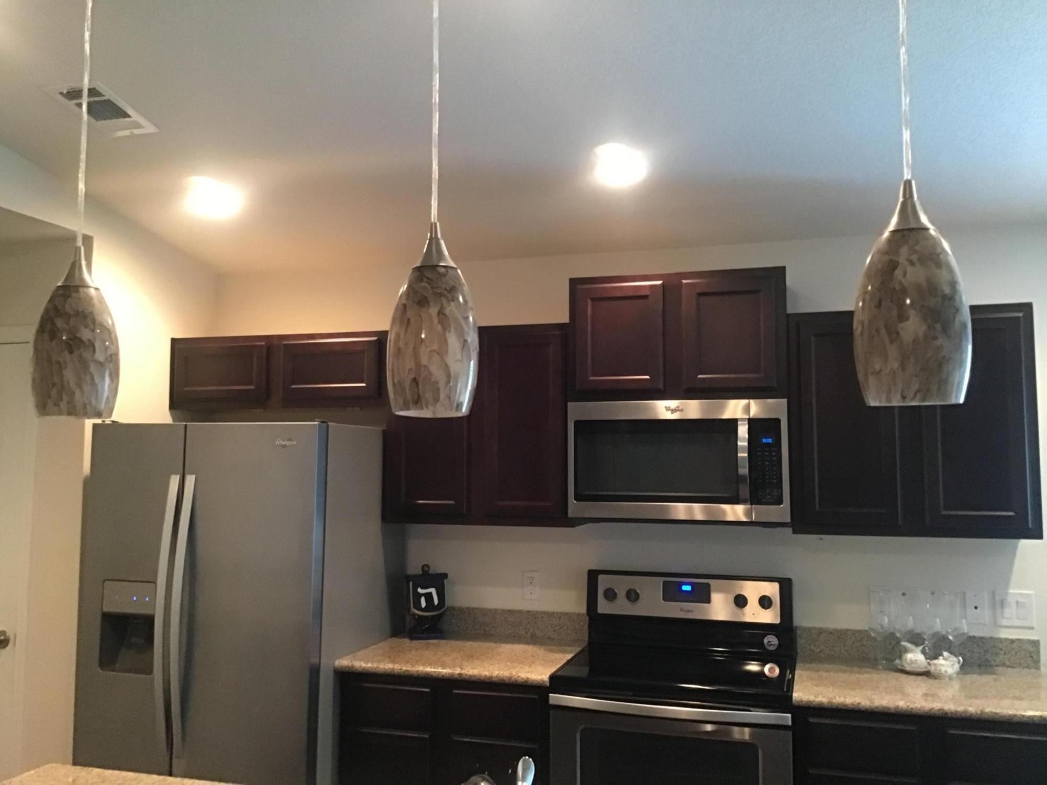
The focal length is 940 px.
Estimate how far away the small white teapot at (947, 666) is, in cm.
308.9
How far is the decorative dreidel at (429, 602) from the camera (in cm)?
375.8
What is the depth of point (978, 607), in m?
3.264
